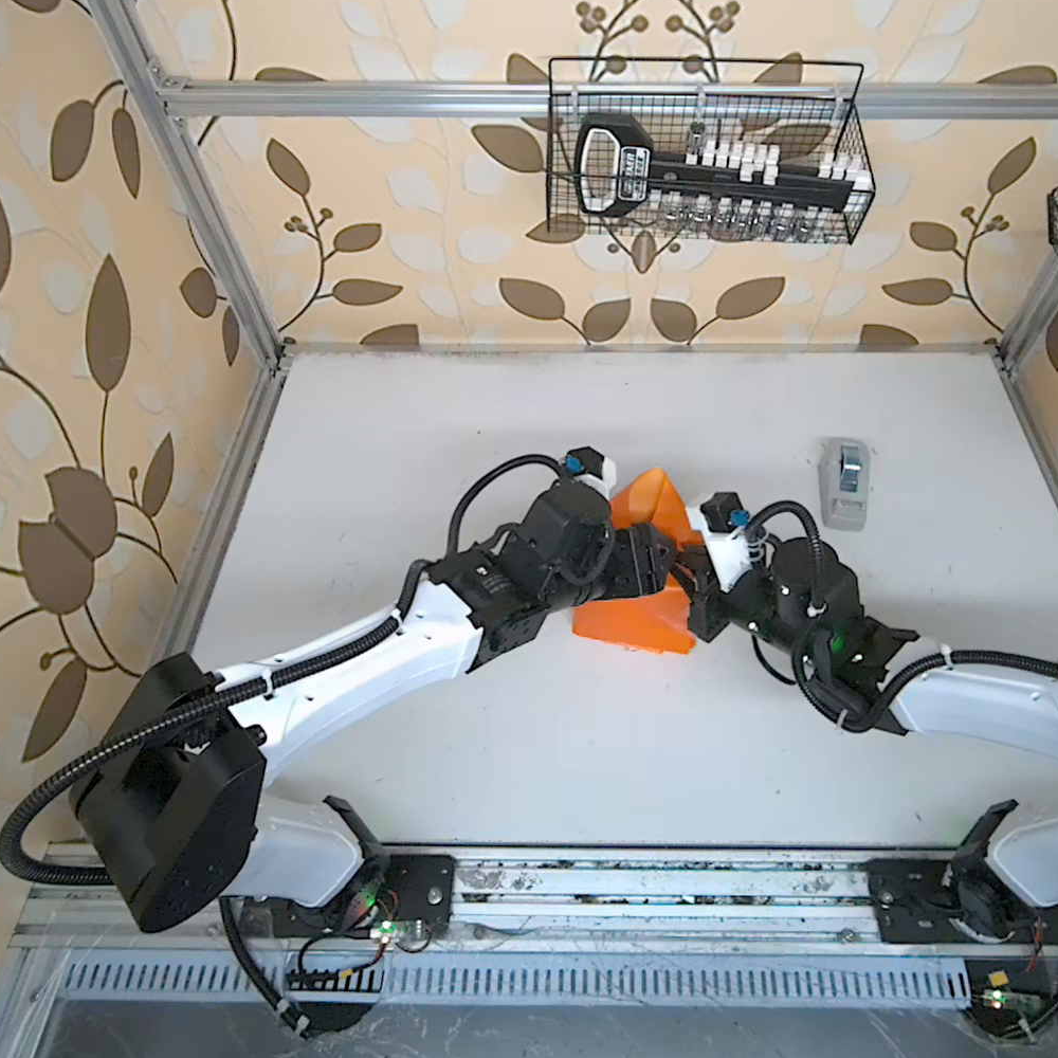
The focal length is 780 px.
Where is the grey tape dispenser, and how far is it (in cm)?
(844, 462), 101.9 cm
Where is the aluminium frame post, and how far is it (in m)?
(270, 340), 1.241 m
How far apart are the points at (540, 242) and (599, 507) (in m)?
0.557
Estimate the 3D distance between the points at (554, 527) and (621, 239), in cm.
60.8
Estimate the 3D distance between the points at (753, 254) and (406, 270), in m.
0.506
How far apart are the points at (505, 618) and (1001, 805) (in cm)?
47.3
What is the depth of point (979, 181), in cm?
103.3
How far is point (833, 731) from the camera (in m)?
0.654
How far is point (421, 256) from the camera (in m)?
1.130
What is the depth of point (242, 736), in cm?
43.2
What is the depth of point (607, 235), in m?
1.107
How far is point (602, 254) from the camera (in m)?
1.126
